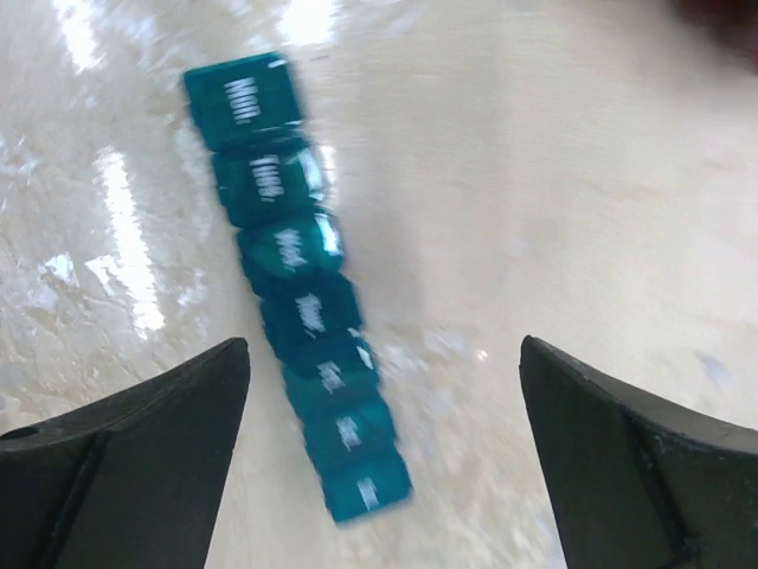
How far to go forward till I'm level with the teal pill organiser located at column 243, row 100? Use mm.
79 mm.
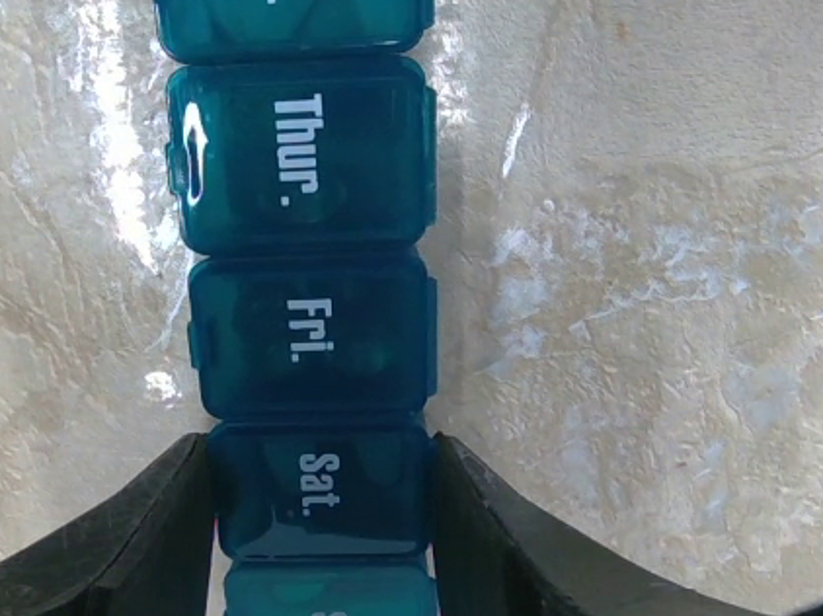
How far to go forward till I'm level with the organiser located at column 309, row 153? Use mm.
16 mm.
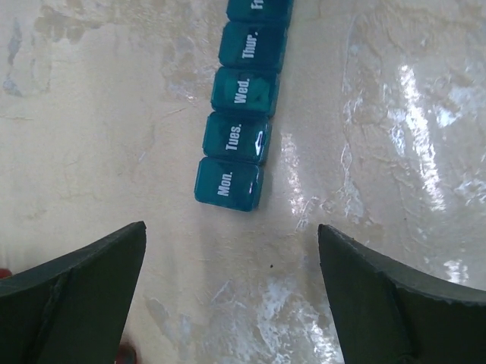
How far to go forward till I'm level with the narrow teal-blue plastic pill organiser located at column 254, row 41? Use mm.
101 mm.
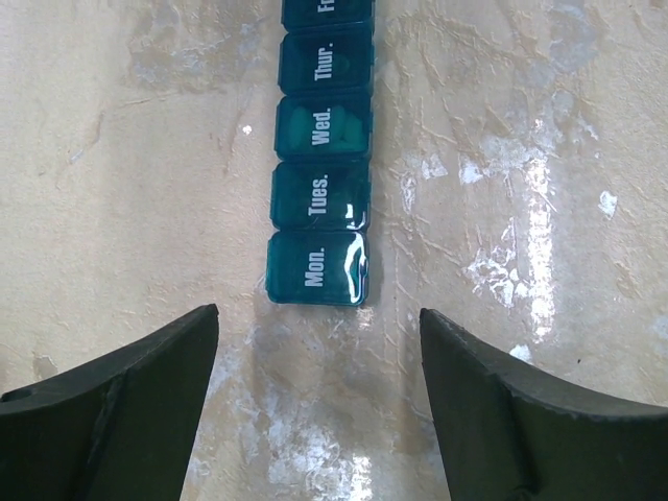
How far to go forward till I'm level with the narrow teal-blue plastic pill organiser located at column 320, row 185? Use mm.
49 mm.
